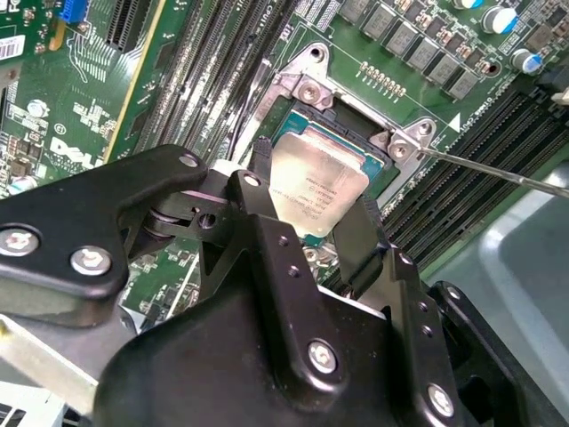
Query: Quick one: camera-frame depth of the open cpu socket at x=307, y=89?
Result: 13.9 cm
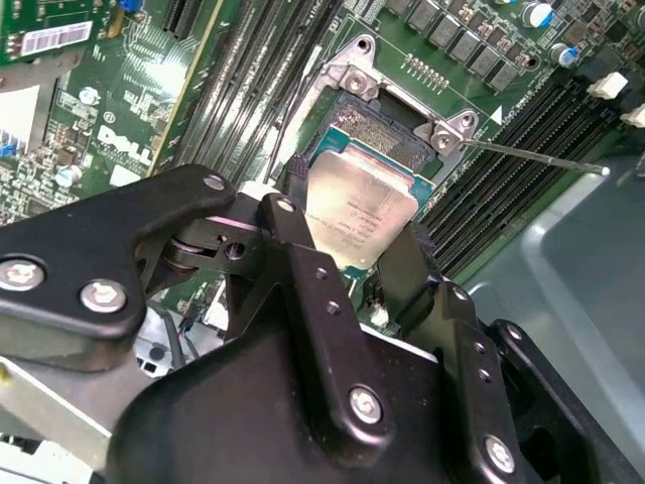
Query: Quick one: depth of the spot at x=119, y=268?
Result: 6.7 cm
